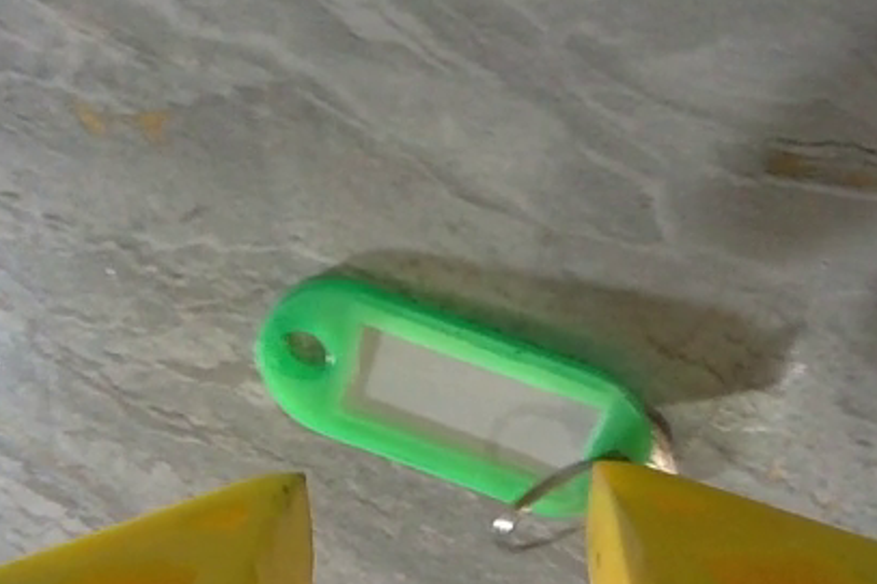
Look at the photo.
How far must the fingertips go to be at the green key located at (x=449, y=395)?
Around 1.4 centimeters, I'd say.
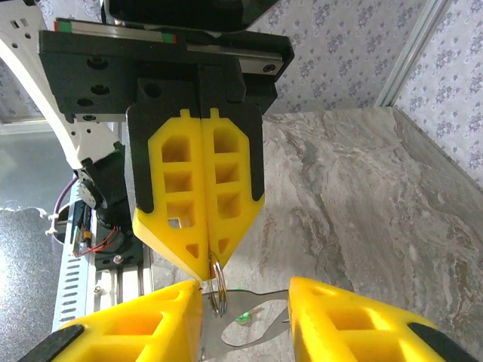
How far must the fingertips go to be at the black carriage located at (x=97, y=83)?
Around 9.2 centimeters, I'd say.
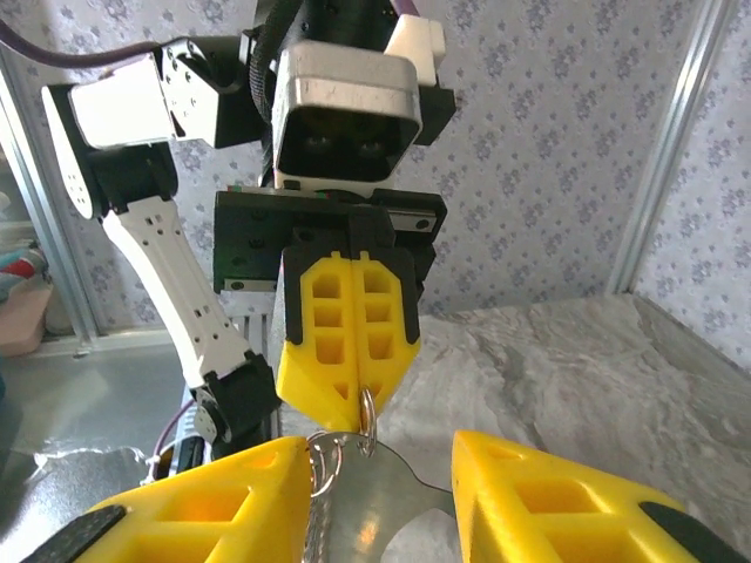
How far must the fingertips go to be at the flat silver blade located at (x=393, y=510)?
Around 6.0 centimeters, I'd say.
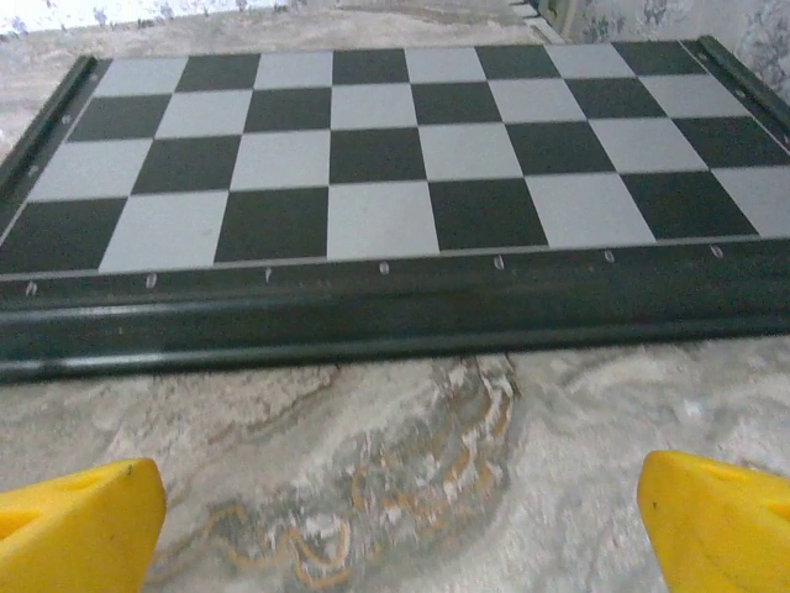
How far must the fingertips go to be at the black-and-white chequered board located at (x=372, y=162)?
Around 14.4 centimeters, I'd say.
